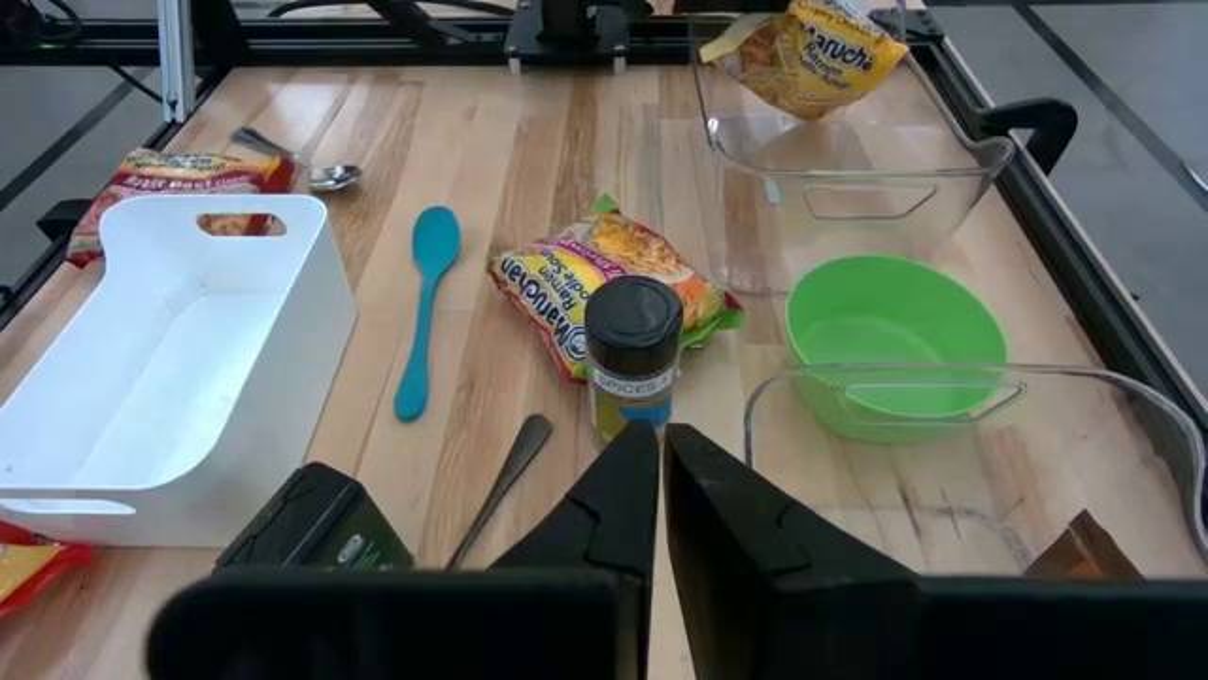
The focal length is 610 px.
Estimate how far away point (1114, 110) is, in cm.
225.8
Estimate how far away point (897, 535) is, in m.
0.313
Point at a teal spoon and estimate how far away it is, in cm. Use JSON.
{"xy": [438, 235], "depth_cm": 45.3}
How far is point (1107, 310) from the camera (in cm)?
38.8
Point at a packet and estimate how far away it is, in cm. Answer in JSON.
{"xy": [548, 274], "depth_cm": 38.0}
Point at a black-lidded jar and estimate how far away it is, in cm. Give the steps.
Location: (635, 308)
Edge pixels: (589, 358), (676, 358)
Size in the image = 676 - 589 = 87 px
Real size ≈ 4.0 cm
Distance from the camera = focal length * real size / size in the image = 610 * 4.0 / 87 = 28.0 cm
